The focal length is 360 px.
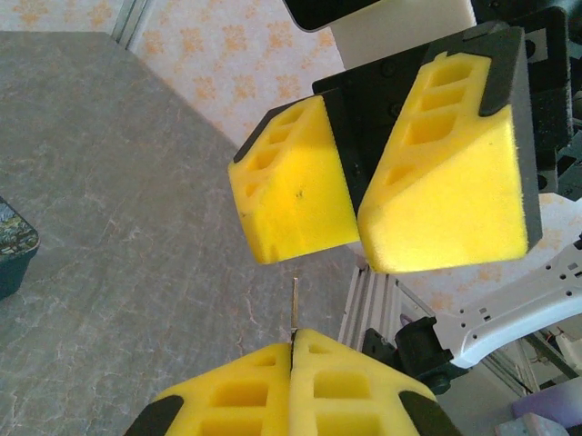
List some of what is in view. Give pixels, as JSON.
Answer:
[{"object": "key", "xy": [294, 309]}]

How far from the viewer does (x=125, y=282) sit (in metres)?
0.406

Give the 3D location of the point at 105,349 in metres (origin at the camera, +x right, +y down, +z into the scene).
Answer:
(-0.177, 0.128, 0.347)

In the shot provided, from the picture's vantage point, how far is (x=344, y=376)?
0.235ft

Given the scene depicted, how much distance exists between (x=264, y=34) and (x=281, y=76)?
84 mm

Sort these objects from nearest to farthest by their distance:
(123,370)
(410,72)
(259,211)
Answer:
(259,211), (410,72), (123,370)

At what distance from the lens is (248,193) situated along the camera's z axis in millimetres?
101

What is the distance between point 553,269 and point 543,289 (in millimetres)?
25

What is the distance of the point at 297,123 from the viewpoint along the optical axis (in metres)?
0.120

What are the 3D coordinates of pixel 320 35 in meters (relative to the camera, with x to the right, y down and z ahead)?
(0.062, -0.336, 0.652)

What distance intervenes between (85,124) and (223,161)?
0.244 m

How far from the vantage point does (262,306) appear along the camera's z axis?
20.16 inches

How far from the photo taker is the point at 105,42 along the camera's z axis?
0.698 metres

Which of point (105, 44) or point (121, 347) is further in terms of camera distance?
point (105, 44)

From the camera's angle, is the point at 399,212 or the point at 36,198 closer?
the point at 399,212

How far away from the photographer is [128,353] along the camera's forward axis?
0.358m

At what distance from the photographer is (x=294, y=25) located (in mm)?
659

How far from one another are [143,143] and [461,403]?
28.39 inches
